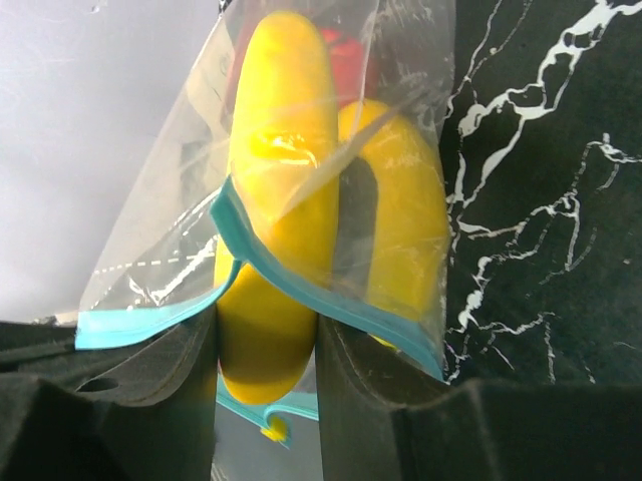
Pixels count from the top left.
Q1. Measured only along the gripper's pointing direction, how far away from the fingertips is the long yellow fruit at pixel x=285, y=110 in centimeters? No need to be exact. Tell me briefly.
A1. 4 cm or so.

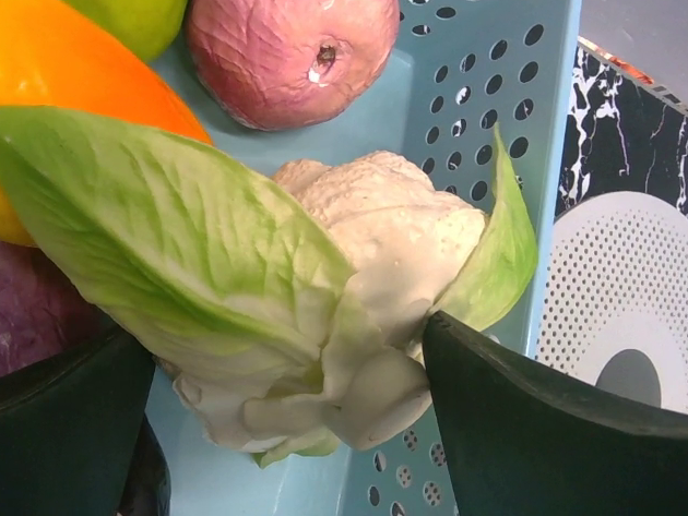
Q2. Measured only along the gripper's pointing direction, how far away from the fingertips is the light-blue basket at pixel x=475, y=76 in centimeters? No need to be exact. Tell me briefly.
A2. 10 cm or so.

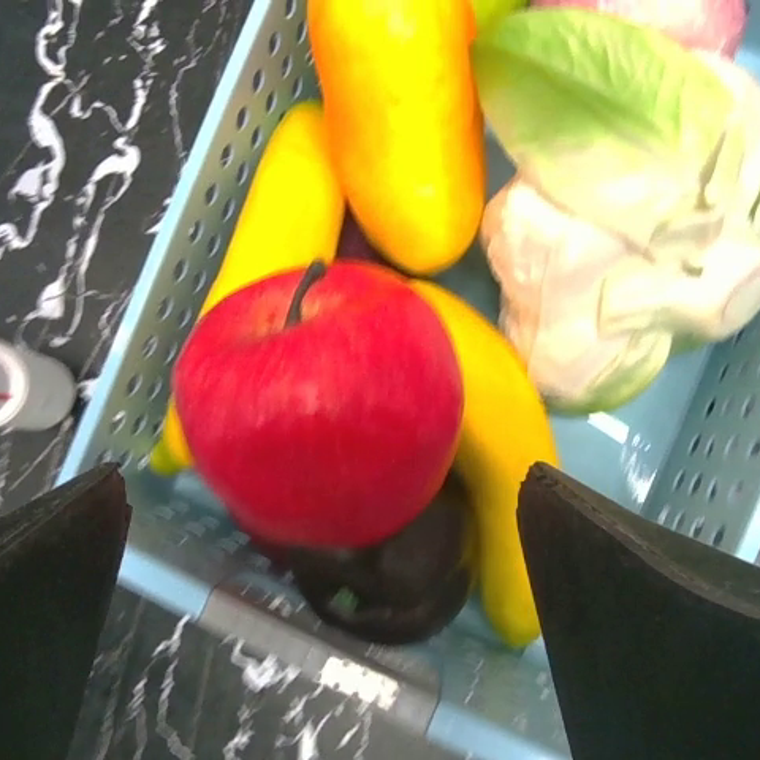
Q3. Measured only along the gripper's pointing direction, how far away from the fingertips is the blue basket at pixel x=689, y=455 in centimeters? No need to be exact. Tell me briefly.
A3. 6 cm or so.

